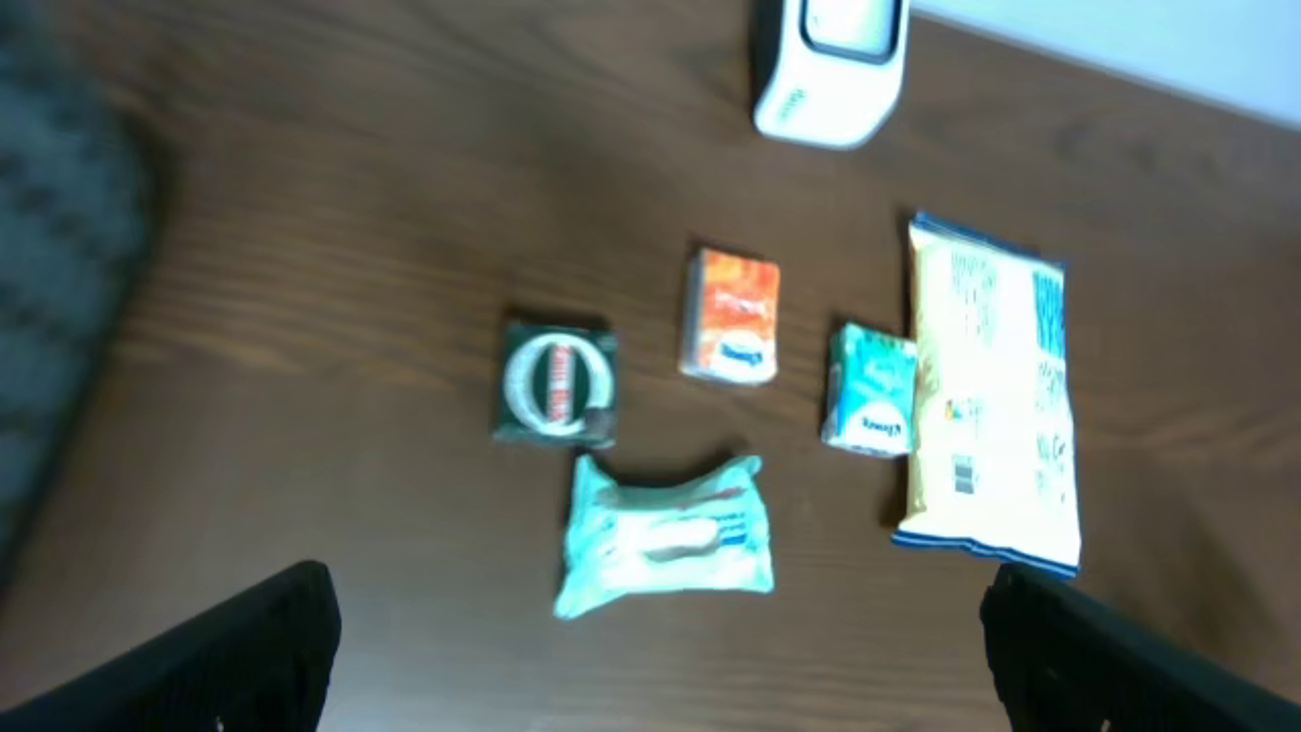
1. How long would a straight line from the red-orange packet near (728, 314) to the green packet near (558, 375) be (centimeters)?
10.5
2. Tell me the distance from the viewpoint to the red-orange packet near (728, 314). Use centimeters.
38.5
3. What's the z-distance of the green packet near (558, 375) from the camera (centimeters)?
35.7
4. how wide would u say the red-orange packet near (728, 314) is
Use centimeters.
5.5
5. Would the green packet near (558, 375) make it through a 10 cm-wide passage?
Yep.
